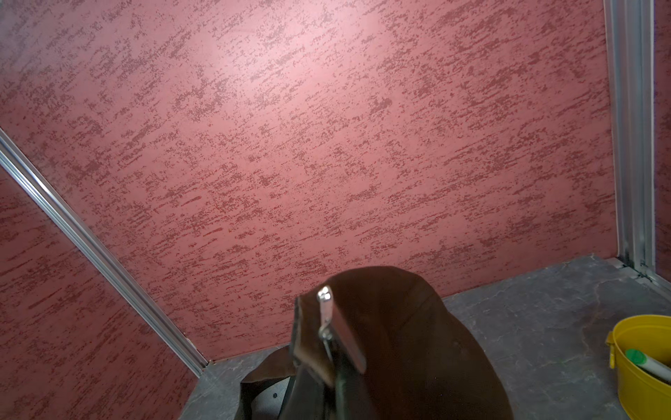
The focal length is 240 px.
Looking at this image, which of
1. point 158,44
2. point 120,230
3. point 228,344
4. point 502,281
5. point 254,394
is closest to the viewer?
point 158,44

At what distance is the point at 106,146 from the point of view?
54.0 centimetres

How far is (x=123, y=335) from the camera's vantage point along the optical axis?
666 mm

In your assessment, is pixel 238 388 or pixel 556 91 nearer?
pixel 556 91

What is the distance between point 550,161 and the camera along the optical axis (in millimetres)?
445

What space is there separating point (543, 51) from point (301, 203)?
49.9 centimetres

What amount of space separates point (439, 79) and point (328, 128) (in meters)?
0.212

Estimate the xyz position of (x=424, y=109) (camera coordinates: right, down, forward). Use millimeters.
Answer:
(171, -165, 433)

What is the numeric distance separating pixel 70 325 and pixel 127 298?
0.412 feet

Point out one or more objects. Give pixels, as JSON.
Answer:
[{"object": "brown strap", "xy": [312, 345]}]

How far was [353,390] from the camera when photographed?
6.8 centimetres

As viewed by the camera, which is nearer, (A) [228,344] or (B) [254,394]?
(B) [254,394]

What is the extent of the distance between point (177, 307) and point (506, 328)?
875 millimetres

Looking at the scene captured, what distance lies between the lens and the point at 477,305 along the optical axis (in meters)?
0.533

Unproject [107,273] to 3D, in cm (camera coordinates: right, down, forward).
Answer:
(-63.6, 17.9, 67.0)

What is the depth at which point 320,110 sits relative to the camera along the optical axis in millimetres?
451

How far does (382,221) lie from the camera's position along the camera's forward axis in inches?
20.79

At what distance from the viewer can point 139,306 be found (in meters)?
0.710
